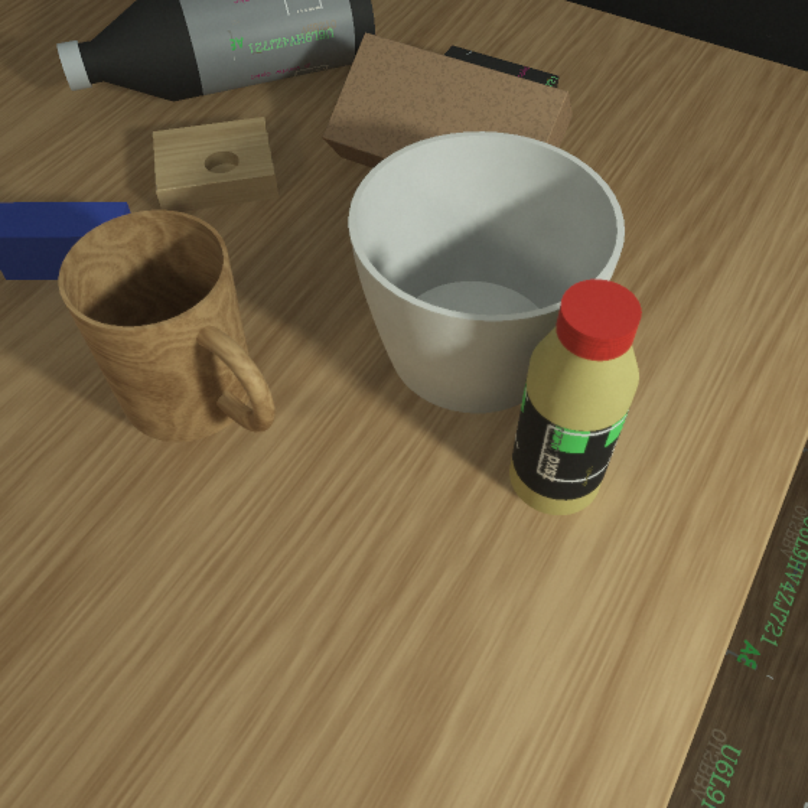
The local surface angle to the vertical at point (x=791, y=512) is 90 deg.
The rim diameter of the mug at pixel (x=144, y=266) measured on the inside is 7.0 centimeters.
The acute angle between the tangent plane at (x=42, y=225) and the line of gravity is 90 deg.
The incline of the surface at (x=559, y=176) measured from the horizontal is 84 deg.
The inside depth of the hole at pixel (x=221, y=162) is 1.0 centimeters.
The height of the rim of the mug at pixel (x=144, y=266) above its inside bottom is 8.7 centimeters.
